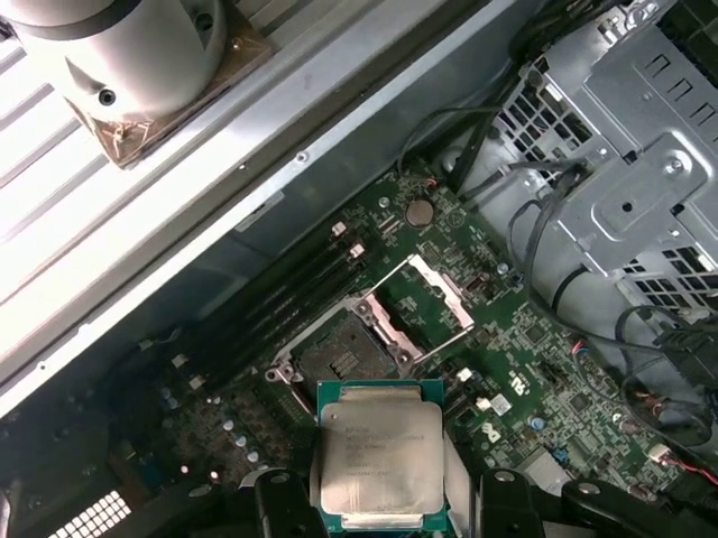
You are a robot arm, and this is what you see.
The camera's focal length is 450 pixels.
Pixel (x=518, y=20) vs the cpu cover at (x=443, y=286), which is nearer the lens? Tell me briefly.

Going with pixel (x=518, y=20).

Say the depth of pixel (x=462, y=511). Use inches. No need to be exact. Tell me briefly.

5 in, roughly.

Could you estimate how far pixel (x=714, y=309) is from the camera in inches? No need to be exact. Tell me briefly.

Looks like 11 in.

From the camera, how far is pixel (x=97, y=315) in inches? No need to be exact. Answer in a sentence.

It's about 7 in away.

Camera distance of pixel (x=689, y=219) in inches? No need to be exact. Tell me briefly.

About 10 in.

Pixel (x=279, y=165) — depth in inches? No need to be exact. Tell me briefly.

Roughly 7 in from the viewpoint.

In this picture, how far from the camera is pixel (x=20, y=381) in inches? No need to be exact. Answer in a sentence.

Pixel (x=20, y=381) sits about 7 in away.

